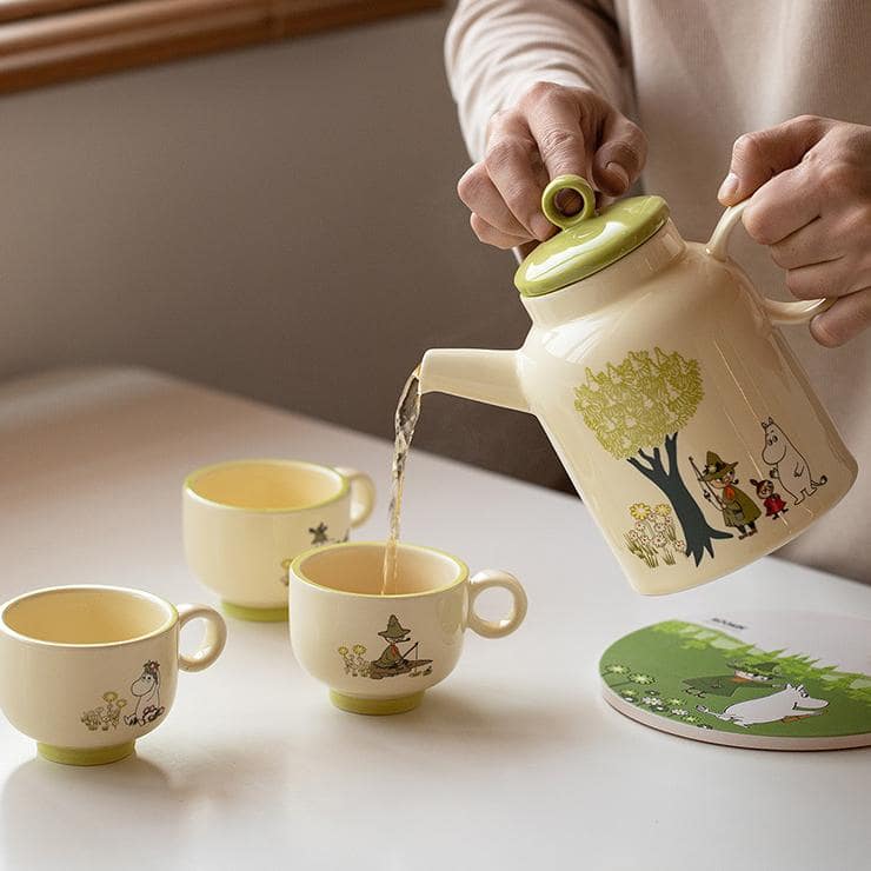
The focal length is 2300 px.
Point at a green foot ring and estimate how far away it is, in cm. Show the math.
Position in the image: (85, 753)
Edge pixels: (40, 755), (133, 750)
Apparent size = sqrt((133 - 40)**2 + (755 - 750)**2) = 93 px
Actual size ~ 4.0 cm
Depth = focal length * actual size / apparent size = 2300 * 4.0 / 93 = 98.9 cm
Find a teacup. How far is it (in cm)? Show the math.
Position in the image: (390, 624)
Edge pixels: (291, 633), (524, 605)
Apparent size = sqrt((524 - 291)**2 + (633 - 605)**2) = 235 px
Actual size ~ 10.5 cm
Depth = focal length * actual size / apparent size = 2300 * 10.5 / 235 = 102.8 cm
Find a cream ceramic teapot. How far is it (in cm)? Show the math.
Position in the image: (663, 391)
Edge pixels: (543, 197), (779, 546)
Apparent size = sqrt((779 - 543)**2 + (546 - 197)**2) = 421 px
Actual size ~ 17.9 cm
Depth = focal length * actual size / apparent size = 2300 * 17.9 / 421 = 97.8 cm
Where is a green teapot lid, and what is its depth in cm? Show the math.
Position in the image: (586, 237)
Edge pixels: (514, 278), (660, 197)
Apparent size = sqrt((660 - 514)**2 + (278 - 197)**2) = 167 px
Actual size ~ 7.1 cm
Depth = focal length * actual size / apparent size = 2300 * 7.1 / 167 = 97.8 cm
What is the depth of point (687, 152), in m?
1.312
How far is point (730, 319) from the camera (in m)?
0.976
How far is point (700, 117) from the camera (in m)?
1.300
